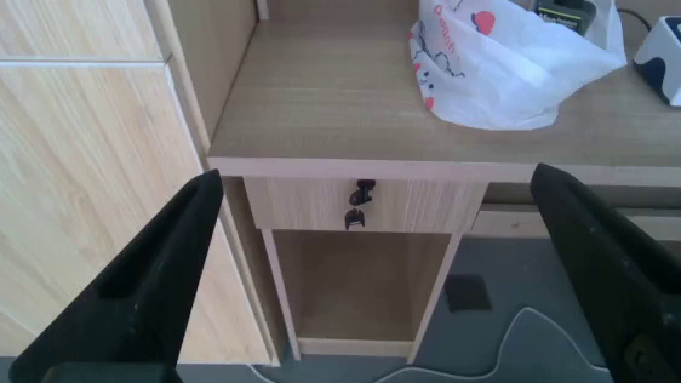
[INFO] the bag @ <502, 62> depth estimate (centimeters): 40
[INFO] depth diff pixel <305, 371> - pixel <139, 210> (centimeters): 44
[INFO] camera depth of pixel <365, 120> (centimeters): 47
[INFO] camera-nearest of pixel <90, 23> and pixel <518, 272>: pixel <90, 23>
